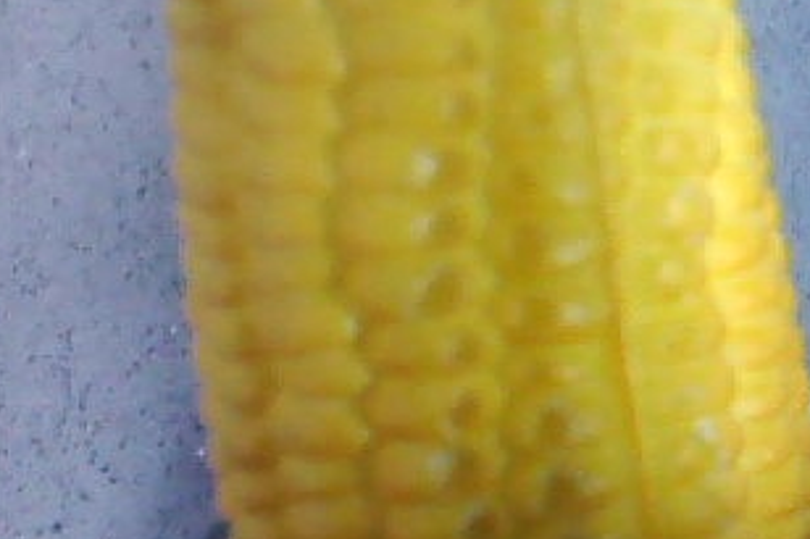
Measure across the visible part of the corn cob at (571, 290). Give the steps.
Real span ≈ 4.4 cm
Opposite edges: (196, 343), (785, 261)
Span in pixels = √((785 - 196)² + (343 - 261)²) = 595 px
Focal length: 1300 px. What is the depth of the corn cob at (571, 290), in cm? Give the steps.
Depth = focal length · real span / span in pixels = 1300 · 4.4 / 595 = 9.6 cm
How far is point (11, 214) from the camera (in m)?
0.386
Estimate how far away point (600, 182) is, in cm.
8.9
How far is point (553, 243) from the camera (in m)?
0.088
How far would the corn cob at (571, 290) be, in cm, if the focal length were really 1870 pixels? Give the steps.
Depth = focal length · real span / span in pixels = 1870 · 4.4 / 595 = 13.8 cm
